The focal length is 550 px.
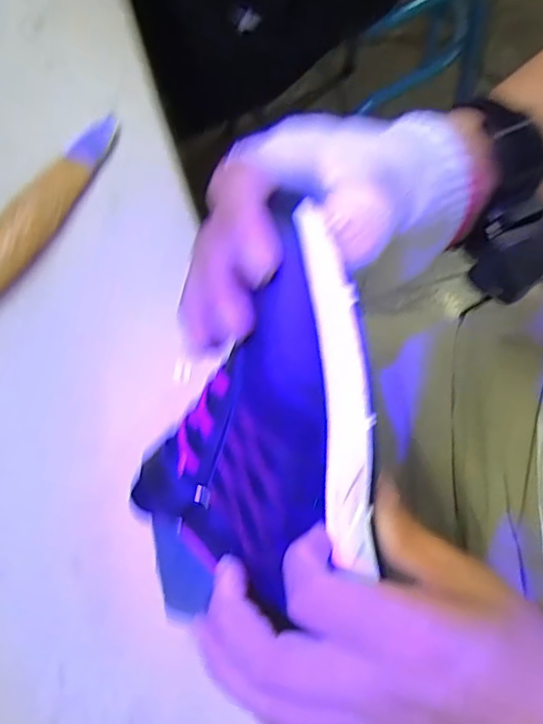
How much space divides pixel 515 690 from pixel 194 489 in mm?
152

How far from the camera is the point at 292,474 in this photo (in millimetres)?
228

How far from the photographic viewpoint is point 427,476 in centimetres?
43.4

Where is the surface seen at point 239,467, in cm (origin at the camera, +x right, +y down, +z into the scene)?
(-1.3, 4.7, 23.5)

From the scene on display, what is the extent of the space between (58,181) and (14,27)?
5.74 inches

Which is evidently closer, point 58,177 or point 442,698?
point 442,698

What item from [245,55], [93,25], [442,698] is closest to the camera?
[442,698]

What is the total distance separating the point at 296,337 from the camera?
217 mm

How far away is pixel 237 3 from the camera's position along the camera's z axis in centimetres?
70.1

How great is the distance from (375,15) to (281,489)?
2.359ft

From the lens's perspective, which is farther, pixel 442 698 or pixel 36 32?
pixel 36 32

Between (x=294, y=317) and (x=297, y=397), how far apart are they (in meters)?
0.031

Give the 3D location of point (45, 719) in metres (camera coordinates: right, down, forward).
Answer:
(-0.128, 0.203, 0.295)

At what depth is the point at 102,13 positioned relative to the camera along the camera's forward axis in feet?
1.457

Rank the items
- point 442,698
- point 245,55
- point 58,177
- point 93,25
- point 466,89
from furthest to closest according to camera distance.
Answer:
point 466,89 > point 245,55 > point 93,25 > point 58,177 > point 442,698

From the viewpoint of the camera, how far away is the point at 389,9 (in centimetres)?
74.1

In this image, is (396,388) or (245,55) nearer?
(396,388)

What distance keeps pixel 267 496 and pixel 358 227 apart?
4.64 inches

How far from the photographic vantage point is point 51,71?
43.4cm

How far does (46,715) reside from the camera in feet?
0.970

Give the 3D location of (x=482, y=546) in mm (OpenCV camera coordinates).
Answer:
(148, 130, 363)

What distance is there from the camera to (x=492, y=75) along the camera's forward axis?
1306 millimetres

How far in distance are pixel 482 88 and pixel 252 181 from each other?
4.270 ft
